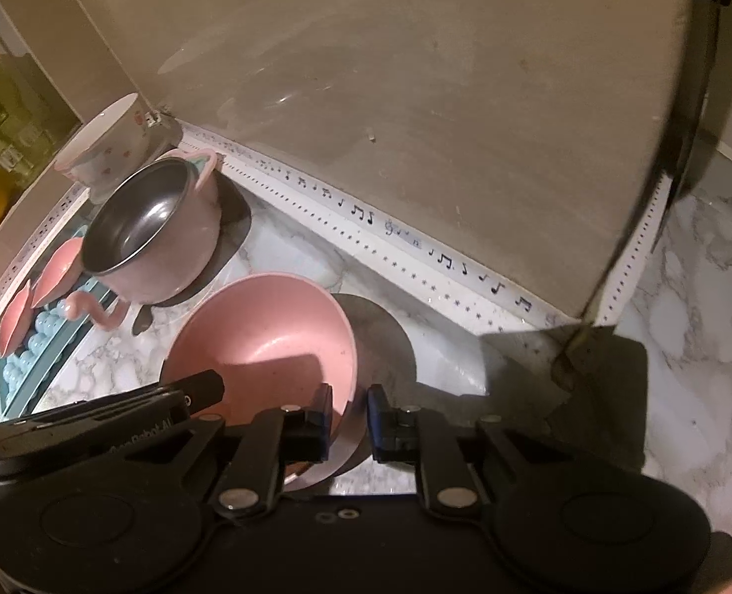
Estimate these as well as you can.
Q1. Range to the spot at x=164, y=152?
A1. 301 mm.

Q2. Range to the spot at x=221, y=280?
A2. 283 mm.

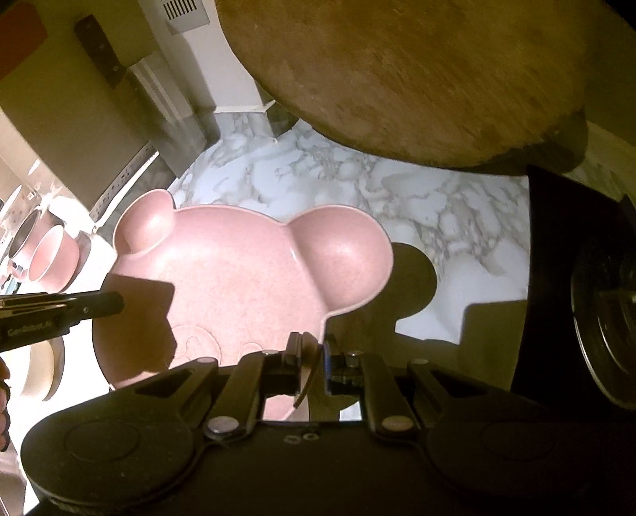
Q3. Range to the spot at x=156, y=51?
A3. 294 mm.

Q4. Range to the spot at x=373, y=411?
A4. 60 mm.

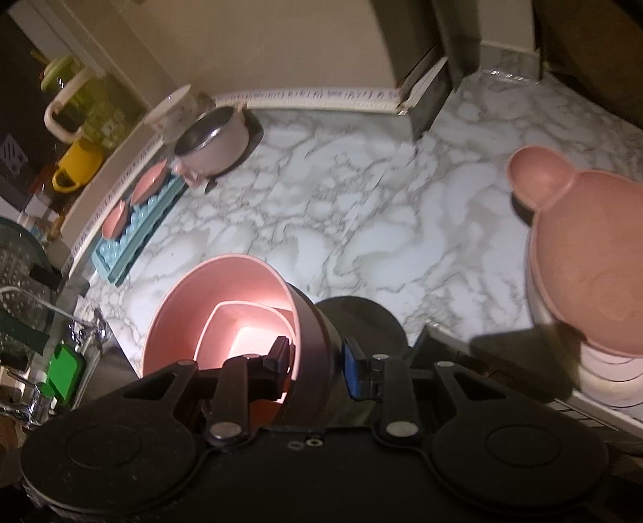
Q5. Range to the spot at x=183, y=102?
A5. 427 mm.

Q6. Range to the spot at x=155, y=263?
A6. 423 mm.

